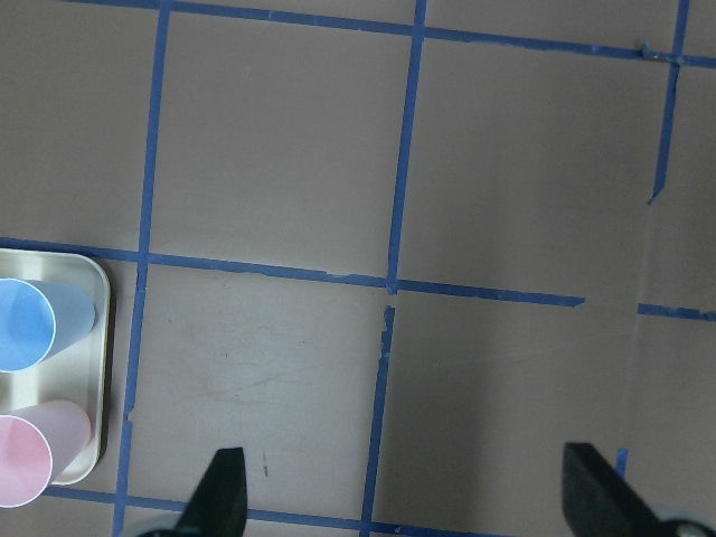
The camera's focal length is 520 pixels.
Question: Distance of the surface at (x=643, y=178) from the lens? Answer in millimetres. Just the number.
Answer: 492

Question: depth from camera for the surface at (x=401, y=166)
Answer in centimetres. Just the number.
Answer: 49.2

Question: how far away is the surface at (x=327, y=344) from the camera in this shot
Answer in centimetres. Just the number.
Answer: 50.0

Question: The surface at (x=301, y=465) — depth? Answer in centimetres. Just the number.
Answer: 50.6

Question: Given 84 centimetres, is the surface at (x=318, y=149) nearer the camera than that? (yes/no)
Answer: yes

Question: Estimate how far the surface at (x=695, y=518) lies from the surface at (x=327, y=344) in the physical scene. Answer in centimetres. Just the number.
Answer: 39.9

